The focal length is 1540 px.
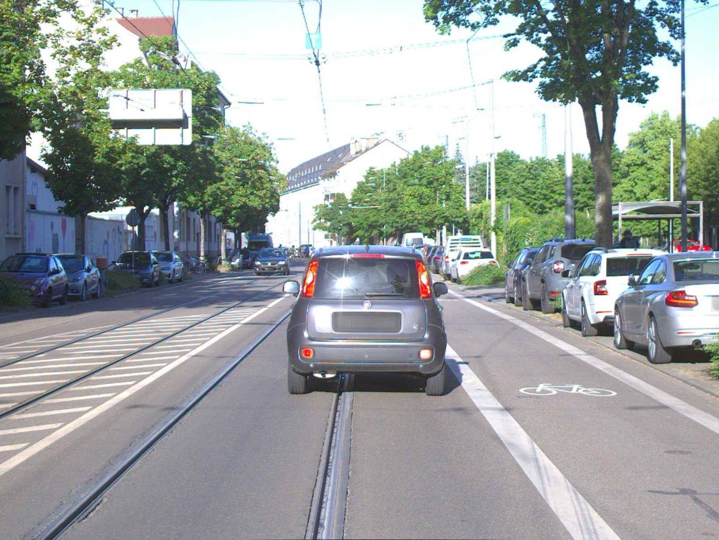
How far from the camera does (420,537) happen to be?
813 centimetres

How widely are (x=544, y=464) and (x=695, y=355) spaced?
1052 cm

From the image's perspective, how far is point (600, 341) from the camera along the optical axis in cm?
2456

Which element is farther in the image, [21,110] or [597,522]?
[21,110]

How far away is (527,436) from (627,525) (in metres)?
3.84

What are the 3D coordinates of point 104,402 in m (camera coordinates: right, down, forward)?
(-2.47, 1.28, 14.95)

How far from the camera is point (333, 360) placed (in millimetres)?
14699

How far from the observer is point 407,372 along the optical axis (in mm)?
14702

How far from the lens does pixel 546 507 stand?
29.8ft

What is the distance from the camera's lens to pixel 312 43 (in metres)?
30.9

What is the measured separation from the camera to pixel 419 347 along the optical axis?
14.7m

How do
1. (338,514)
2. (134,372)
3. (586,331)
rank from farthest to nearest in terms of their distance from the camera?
1. (586,331)
2. (134,372)
3. (338,514)

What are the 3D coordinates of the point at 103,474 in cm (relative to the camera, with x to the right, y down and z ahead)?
(-170, 135, 1026)

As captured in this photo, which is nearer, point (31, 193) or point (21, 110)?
point (21, 110)

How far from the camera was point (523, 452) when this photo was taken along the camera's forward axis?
1155 cm

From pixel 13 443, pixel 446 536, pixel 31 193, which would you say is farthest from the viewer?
pixel 31 193

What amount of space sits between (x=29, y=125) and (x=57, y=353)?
1916 centimetres

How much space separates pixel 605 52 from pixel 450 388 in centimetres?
1973

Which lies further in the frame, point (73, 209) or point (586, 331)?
point (73, 209)

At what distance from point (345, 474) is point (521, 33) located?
2360 centimetres

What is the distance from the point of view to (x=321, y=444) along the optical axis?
1190cm

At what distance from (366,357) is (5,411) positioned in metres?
3.40

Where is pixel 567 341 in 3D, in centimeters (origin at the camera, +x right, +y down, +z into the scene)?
(330, 113, 2440)
